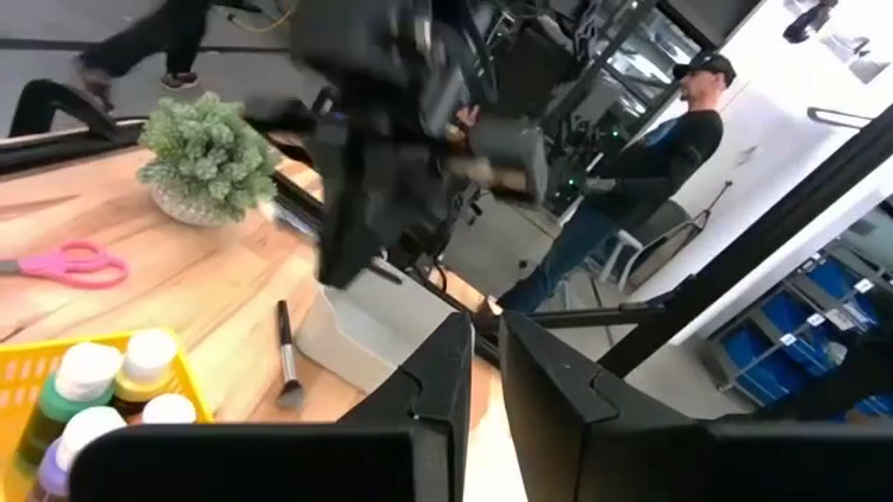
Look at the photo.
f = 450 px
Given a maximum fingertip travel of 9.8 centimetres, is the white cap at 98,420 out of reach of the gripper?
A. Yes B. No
A.
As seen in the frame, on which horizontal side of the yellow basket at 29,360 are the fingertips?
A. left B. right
B.
